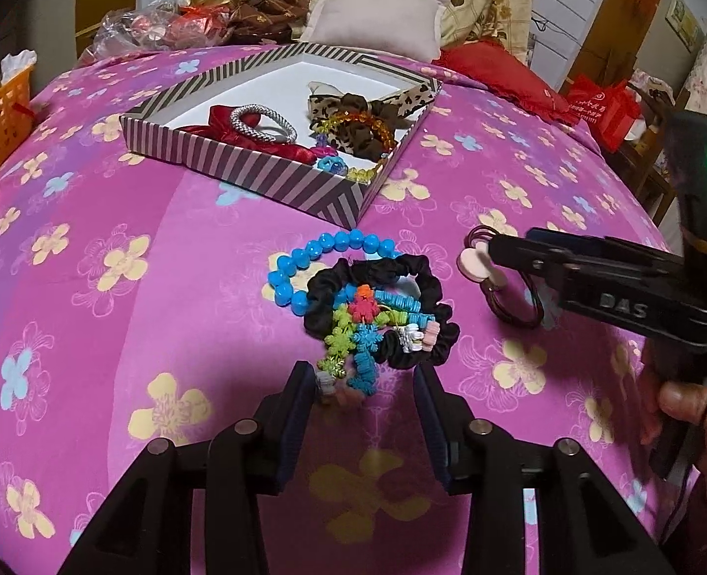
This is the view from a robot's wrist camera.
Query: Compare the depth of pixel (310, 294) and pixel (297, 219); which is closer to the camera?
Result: pixel (310, 294)
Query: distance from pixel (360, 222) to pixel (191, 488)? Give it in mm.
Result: 166
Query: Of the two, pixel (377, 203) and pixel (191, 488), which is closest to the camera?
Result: pixel (191, 488)
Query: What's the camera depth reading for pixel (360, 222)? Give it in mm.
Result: 188
